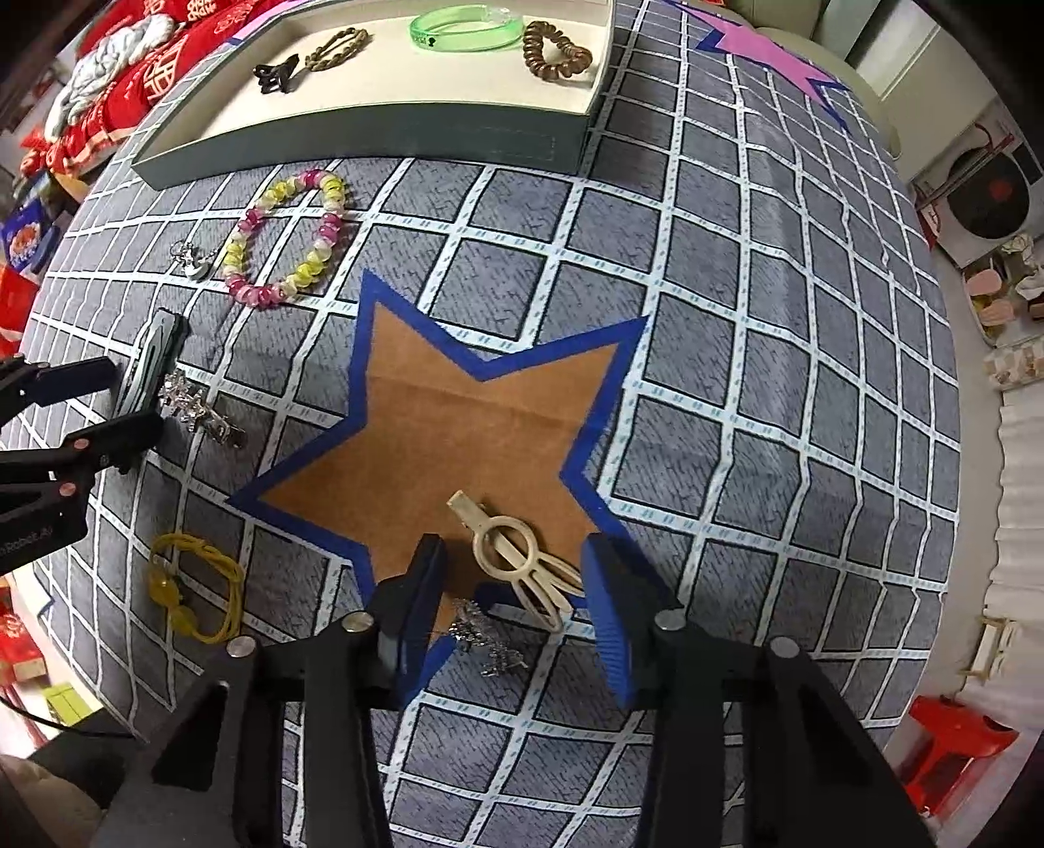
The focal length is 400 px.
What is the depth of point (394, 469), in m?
0.129
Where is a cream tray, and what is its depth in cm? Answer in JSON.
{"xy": [440, 119], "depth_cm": 12.0}
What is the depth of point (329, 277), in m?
0.138
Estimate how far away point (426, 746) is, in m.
0.116
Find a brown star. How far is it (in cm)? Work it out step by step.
Position in the image: (440, 431)
Edges: (366, 390), (594, 527)
Apparent size = sqrt((594 - 366)**2 + (527 - 390)**2) = 266 px
Physical size ~ 9.0 cm
Distance from the camera = focal length * physical size / apparent size = 400 * 9.0 / 266 = 13.5 cm
